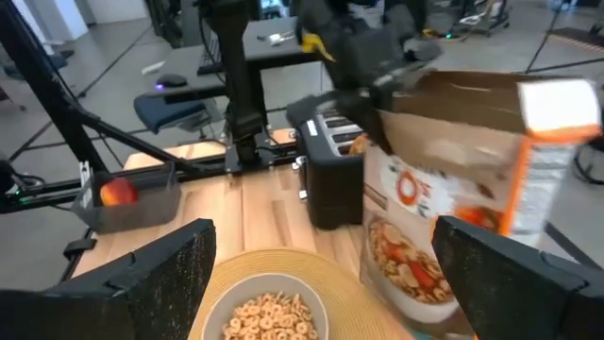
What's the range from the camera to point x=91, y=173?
70.8 cm.
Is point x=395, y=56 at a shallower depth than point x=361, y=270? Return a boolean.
True
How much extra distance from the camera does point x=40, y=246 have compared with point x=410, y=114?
157.1 cm.
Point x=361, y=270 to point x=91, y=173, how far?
64.2 cm.
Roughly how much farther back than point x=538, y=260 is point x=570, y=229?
152.8 cm.
